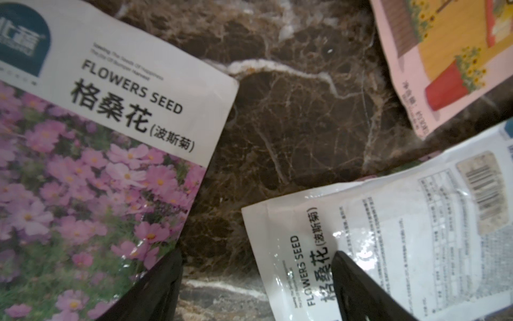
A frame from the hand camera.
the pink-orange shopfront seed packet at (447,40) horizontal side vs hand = Right.
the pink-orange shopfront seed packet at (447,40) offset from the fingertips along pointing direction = 4.9 centimeters.
